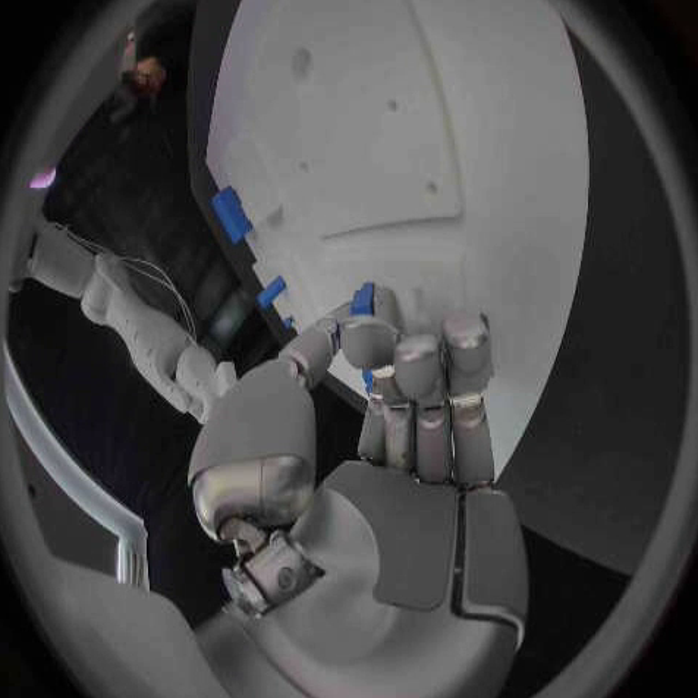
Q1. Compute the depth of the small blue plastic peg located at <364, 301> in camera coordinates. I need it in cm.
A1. 12.5 centimeters.

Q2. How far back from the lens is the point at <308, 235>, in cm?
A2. 16.5 centimeters.

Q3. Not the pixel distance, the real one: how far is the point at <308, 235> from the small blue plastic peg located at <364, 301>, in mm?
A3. 83 millimeters.

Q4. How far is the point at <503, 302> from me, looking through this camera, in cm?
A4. 8.0 centimeters.

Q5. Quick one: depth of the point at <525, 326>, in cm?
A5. 7.6 centimeters.

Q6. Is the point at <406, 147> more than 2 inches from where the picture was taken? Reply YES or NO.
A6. YES.

